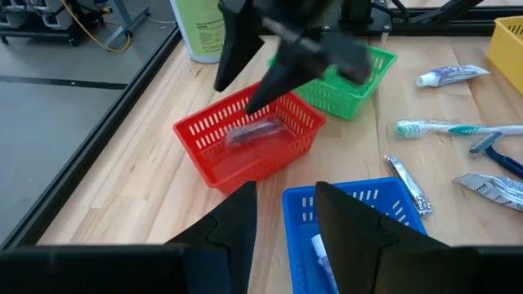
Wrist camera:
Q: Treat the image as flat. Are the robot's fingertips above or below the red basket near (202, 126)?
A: In the image, the robot's fingertips are below the red basket near (202, 126).
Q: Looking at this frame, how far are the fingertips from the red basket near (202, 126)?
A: The red basket near (202, 126) is located 25.4 centimeters from the end effector's fingertips.
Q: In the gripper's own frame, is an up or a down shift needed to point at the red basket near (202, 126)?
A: In the gripper's frame, the vertical direction toward the red basket near (202, 126) is down.
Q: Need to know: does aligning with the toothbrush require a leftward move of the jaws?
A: no
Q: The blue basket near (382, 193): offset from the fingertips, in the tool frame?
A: In the tool frame, the offset from the fingertips to the blue basket near (382, 193) is 10.4 centimeters to the right, 7.2 centimeters down and 13.0 centimeters forward.
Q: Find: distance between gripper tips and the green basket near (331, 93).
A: The gap between the jaw tips and the green basket near (331, 93) is about 27.8 centimeters.
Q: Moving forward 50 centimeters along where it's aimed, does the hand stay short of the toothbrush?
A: no
